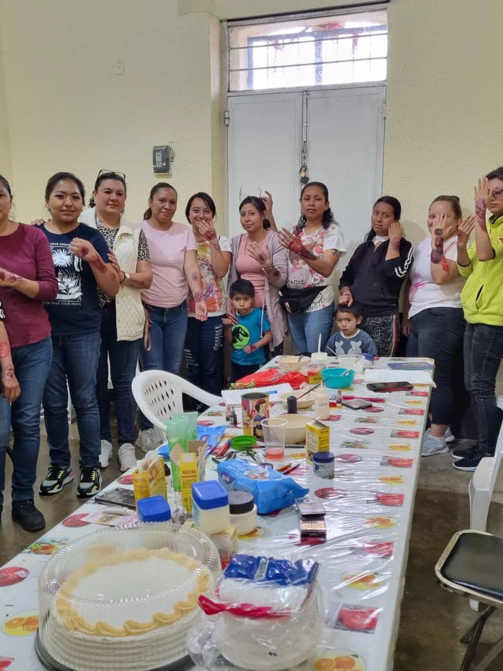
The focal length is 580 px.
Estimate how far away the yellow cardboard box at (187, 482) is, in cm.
132.7
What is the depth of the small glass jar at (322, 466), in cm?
151.9
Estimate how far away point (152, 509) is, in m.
1.154
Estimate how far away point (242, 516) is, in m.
1.227
